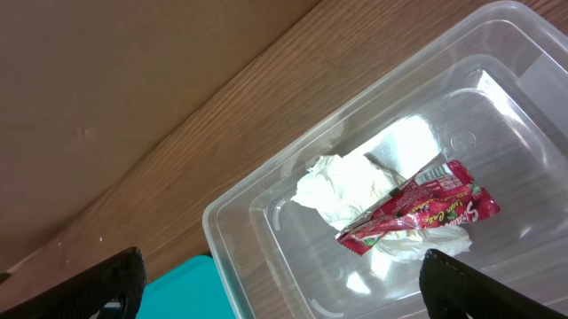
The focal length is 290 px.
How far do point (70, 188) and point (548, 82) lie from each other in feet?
2.14

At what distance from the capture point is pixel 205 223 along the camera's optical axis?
300 millimetres

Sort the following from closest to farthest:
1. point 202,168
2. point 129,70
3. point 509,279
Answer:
point 509,279 < point 129,70 < point 202,168

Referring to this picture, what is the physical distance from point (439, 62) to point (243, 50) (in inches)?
9.62

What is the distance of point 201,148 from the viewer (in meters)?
0.45

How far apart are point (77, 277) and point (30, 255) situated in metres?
0.88

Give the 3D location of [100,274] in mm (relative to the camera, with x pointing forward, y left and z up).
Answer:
(74, 47, -30)

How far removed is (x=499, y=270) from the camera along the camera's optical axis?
260 millimetres

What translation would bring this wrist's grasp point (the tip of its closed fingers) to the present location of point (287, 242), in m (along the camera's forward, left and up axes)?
(0.269, -0.007, -0.072)

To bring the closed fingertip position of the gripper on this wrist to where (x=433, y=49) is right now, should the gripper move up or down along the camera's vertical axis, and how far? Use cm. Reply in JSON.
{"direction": "up", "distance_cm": 11.6}

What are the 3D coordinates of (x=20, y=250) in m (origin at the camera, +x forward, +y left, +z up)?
(0.652, 0.595, -0.210)

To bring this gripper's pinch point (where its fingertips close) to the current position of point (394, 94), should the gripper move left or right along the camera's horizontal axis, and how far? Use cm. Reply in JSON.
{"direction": "right", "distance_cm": 10.3}

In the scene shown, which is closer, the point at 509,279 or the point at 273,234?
the point at 509,279

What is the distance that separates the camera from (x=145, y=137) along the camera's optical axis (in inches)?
18.42

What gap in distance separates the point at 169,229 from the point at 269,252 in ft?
0.65

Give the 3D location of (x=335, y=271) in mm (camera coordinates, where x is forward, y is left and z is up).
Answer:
(333, -63, -131)

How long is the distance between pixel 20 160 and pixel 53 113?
0.11 metres

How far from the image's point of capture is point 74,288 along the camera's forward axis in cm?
6.6

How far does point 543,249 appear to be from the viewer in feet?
0.81

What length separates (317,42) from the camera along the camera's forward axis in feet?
1.21

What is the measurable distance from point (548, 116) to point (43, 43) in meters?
0.45

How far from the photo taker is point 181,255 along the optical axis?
18.02 inches

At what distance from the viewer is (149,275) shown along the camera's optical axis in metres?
0.49

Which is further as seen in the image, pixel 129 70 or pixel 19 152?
pixel 19 152

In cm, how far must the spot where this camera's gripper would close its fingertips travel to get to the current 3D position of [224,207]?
21.8

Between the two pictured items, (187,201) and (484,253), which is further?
(187,201)

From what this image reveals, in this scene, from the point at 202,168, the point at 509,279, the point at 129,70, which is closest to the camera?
the point at 509,279
